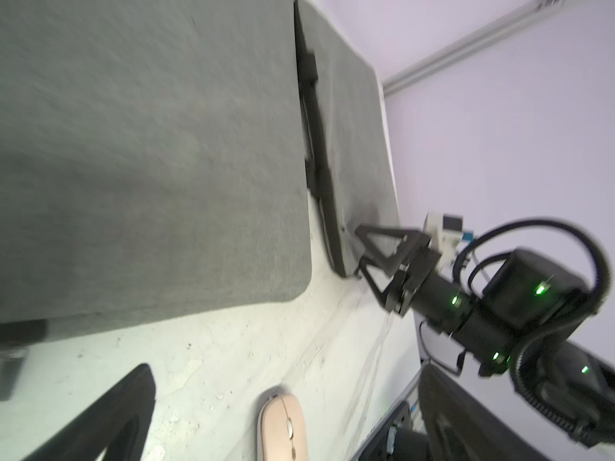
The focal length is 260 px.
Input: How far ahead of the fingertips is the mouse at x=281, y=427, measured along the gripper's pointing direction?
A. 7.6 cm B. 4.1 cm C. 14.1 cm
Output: A
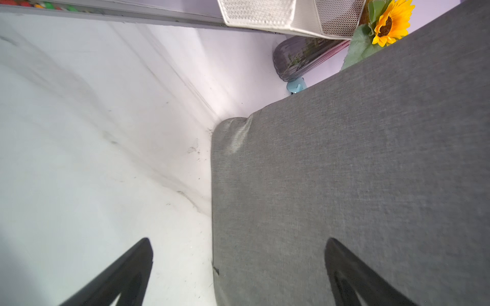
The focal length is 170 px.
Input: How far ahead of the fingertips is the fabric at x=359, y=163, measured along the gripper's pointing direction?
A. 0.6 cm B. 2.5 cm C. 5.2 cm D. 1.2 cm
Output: C
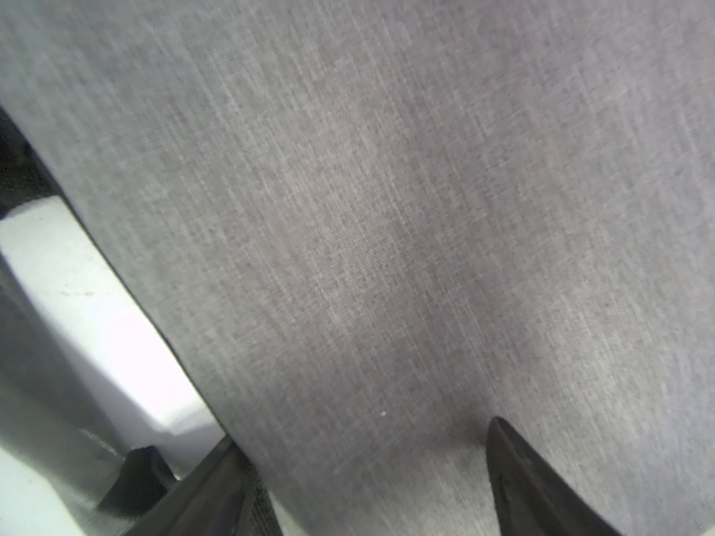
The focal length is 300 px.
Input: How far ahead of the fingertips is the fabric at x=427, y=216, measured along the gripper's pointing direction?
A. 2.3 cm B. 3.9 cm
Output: A
